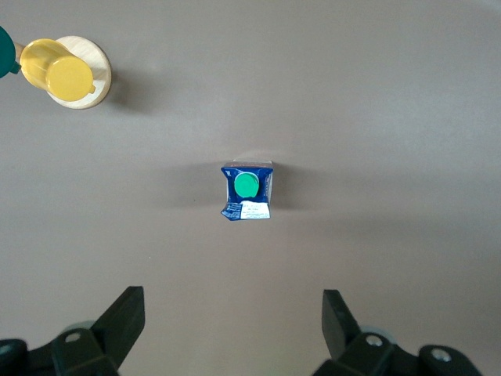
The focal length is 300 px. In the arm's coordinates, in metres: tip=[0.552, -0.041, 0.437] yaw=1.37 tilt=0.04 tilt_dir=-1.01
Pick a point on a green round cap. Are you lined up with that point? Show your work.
Green round cap: at (246, 180)
Going straight down, the gripper lands at: (250, 217)
Error right in the image ≈ -0.005 m
Error up in the image ≈ 0.049 m
Image right, in the arm's axes = (cos(yaw), sin(yaw)) = (cos(1.37), sin(1.37)) = (0.199, 0.980)
Image up, in the arm's axes = (-sin(yaw), cos(yaw)) = (-0.980, 0.199)
Move = error right × image right + error up × image up = -0.005 × (0.199, 0.980) + 0.049 × (-0.980, 0.199) = (-0.049, 0.005) m
Target = tip + move = (0.552, -0.041) + (-0.049, 0.005) = (0.503, -0.036) m
Length of the move = √((-0.049)² + 0.005²) = 0.049 m
Lined up (within 0.02 m)? 0.049 ≥ 0.02, so no
